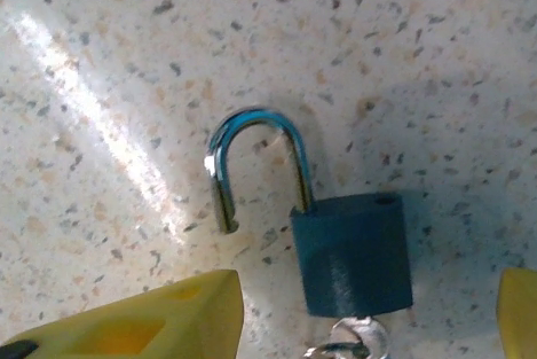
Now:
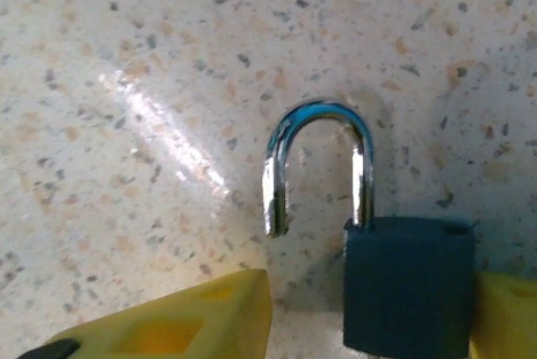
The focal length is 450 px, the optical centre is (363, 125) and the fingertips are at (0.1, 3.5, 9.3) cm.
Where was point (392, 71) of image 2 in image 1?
[309, 97]
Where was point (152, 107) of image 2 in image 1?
[79, 99]
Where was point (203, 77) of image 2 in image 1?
[133, 79]
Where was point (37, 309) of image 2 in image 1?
out of view
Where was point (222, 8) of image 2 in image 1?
[159, 18]
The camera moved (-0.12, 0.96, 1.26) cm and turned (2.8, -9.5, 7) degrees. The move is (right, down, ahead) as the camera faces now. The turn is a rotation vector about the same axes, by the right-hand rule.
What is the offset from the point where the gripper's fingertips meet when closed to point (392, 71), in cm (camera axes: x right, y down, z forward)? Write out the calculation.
In image 1: (309, 97)
Lens distortion: small
Without the rotation = (309, 97) rotated by (-2.8, 9.5, -7) degrees = (382, 121)
Parallax in y = 121 - 71 = 50 px
Pixels from centre = 121 - 125 = -4 px
Depth = (focal length × move down - pixels from centre × move ahead) / parallax = (450 × 0.96 - (-4) × 1.26) / 50 = (432 - (-5.04)) / 50 = 437.04 / 50 = 8.7 cm
Right of the camera = (x - centre x) × depth / focal length = (392 - 363) × 8.7 / 450 = 0.6 cm
Down from the camera = (y - centre y) × depth / focal length = (71 - 125) × 8.7 / 450 = -1.0 cm
From the fingertips = (right, down, depth) - fingertips = (0.6, -1.0, 8.7) - (0.1, 3.5, 9.3) = (0.5, -4.5, -0.6) cm
Between the fingers? no
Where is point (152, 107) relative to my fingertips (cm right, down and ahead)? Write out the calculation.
In image 1: (79, 99)
Lens distortion: small
Without the rotation = (79, 99) rotated by (-2.8, 9.5, -7) degrees = (174, 150)
Parallax in y = 150 - 107 = 43 px
Pixels from centre = 150 - 125 = 25 px
Depth = (focal length × move down - pixels from centre × move ahead) / parallax = (450 × 0.96 - 25 × 1.26) / 43 = (432 - 31.5) / 43 = 400.5 / 43 = 9.3 cm
Right of the camera = (x - centre x) × depth / focal length = (152 - 363) × 9.3 / 450 = -4.4 cm
Down from the camera = (y - centre y) × depth / focal length = (107 - 125) × 9.3 / 450 = -0.4 cm
From the fingertips = (right, down, depth) - fingertips = (-4.4, -0.4, 9.3) - (0.1, 3.5, 9.3) = (-4.5, -3.9, 0.0) cm
Between the fingers? no
